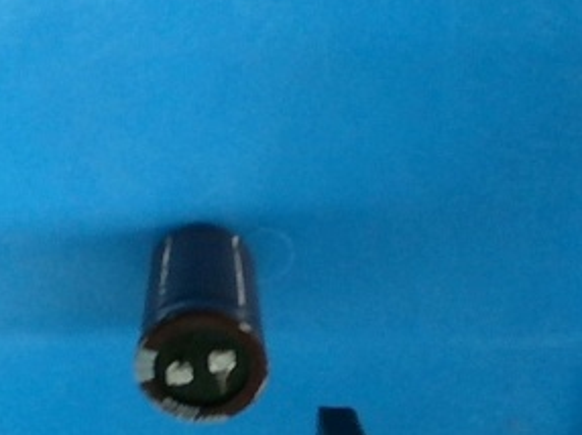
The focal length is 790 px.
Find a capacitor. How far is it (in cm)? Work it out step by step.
Location: (204, 322)
Endpoints: (143, 322), (261, 322)
Span in pixels = 261 - 143 = 118 px
Actual span ~ 2.7 cm
Distance = focal length * actual span / span in pixels = 790 * 2.7 / 118 = 18.1 cm
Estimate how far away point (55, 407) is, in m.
0.238
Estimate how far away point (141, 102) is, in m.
0.203
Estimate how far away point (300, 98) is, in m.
0.204
